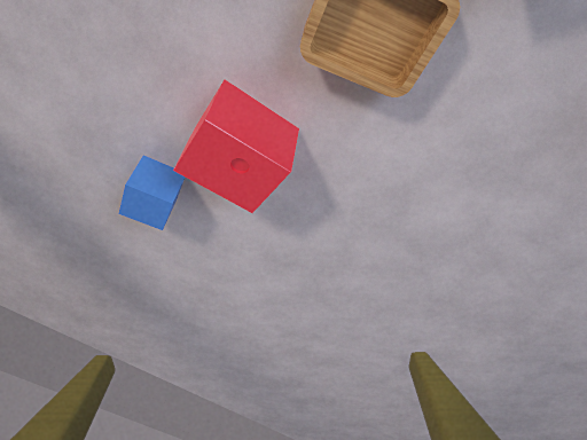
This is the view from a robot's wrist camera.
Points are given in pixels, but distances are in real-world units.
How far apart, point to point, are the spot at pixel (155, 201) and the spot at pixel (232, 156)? 11.4 centimeters
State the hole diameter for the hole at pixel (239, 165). 1.5 centimeters
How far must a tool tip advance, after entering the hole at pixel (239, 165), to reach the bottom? 0.3 centimeters
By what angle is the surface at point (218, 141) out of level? 0 deg
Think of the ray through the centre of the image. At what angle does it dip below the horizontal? 43 deg
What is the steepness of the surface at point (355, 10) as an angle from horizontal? 0 deg
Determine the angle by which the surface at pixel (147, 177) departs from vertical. 0 deg
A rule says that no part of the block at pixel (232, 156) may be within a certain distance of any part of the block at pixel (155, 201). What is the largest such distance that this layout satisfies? 5.5 centimeters
